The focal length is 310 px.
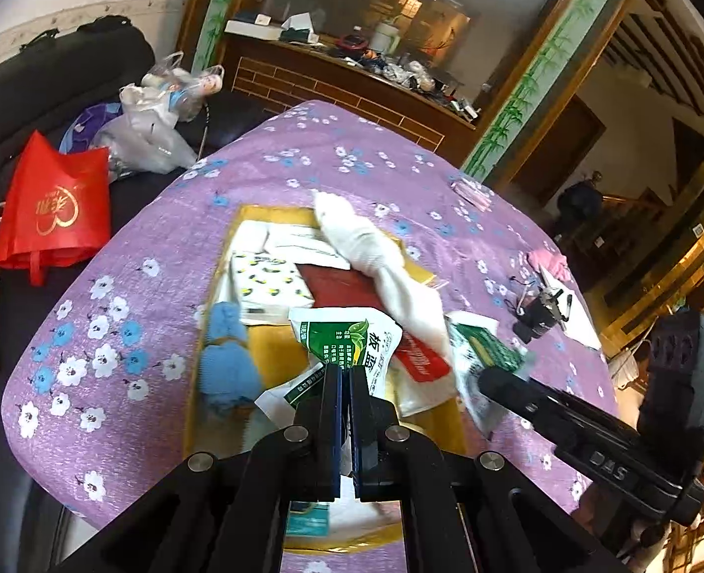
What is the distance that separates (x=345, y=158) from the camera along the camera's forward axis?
1.743ft

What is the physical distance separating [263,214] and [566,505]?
0.51 meters

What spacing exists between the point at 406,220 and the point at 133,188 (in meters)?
0.77

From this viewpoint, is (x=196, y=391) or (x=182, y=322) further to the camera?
(x=182, y=322)

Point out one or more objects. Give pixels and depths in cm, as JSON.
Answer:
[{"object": "green-and-white sachet", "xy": [353, 338], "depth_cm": 14.2}, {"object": "yellow tray", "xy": [273, 347], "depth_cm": 20.6}]

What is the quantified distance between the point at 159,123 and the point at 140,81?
1.152 feet

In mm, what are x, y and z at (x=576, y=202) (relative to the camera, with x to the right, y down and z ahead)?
(2334, -906, 2475)

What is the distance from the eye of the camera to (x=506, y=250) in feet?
1.84

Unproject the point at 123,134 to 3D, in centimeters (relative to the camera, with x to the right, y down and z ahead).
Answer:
(-63.8, -44.5, 61.0)

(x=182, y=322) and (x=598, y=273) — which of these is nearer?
(x=182, y=322)

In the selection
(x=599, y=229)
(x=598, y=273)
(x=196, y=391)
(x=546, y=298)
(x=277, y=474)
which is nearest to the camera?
(x=277, y=474)

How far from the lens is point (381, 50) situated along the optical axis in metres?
1.08

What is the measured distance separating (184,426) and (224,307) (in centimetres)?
8.9

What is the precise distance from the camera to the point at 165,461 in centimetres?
14.8

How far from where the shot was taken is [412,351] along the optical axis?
0.760 feet

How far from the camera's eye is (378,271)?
256 millimetres

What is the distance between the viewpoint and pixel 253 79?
108.4 cm

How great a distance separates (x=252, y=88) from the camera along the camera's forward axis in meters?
1.11
